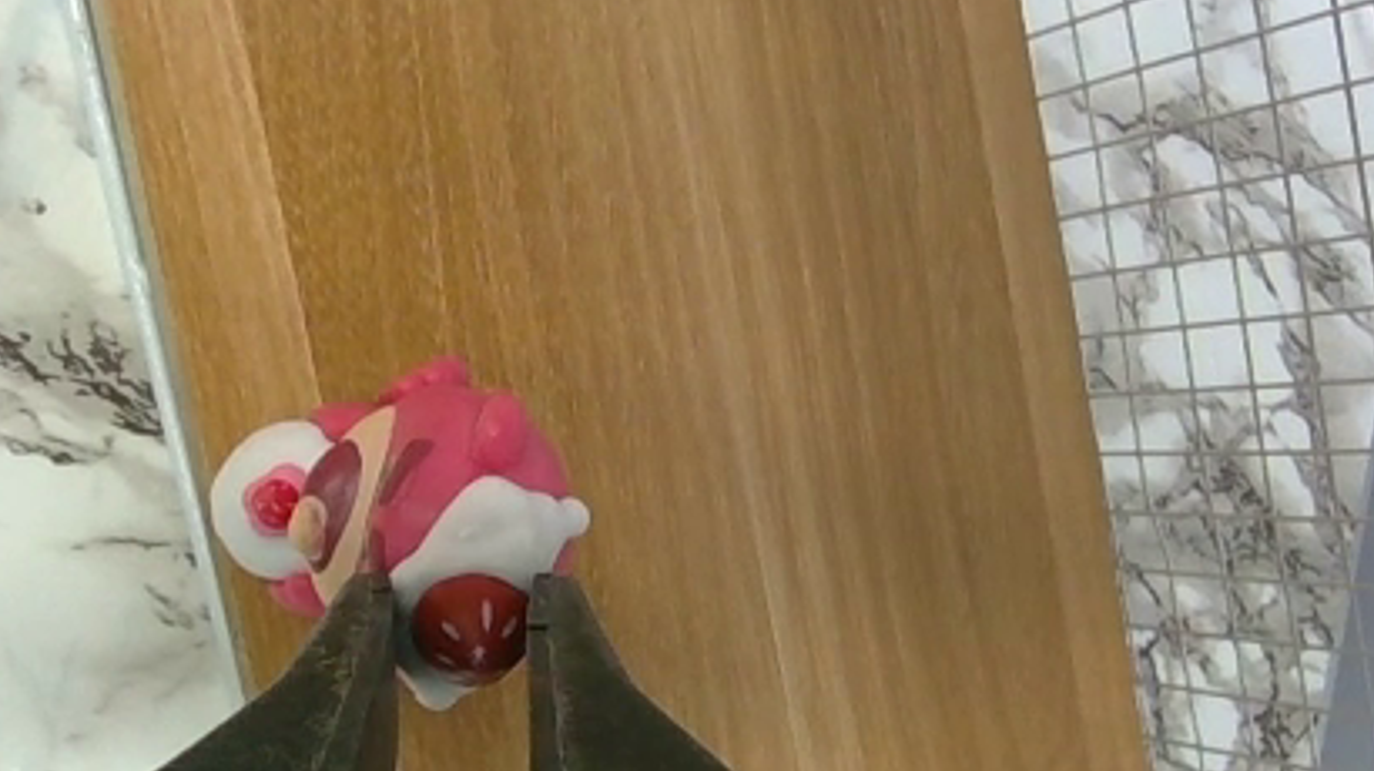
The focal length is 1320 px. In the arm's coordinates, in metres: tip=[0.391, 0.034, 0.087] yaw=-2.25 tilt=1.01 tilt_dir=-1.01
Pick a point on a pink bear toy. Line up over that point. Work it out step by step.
Pink bear toy: pixel (427, 487)
Going straight down, the gripper lands at: (468, 610)
Error right in the image ≈ -0.002 m
Error up in the image ≈ 0.014 m
Image right, in the arm's axes = (cos(yaw), sin(yaw)) = (cos(-2.25), sin(-2.25)) = (-0.628, -0.778)
Image up, in the arm's axes = (-sin(yaw), cos(yaw)) = (0.778, -0.628)
Move = error right × image right + error up × image up = -0.002 × (-0.628, -0.778) + 0.014 × (0.778, -0.628) = (0.012, -0.007) m
Goal = tip + move = (0.391, 0.034) + (0.012, -0.007) = (0.403, 0.027) m
Distance to move = √(0.012² + (-0.007)²) = 0.014 m
Lined up to begin with (within 0.02 m)? 0.014 < 0.02, so yes
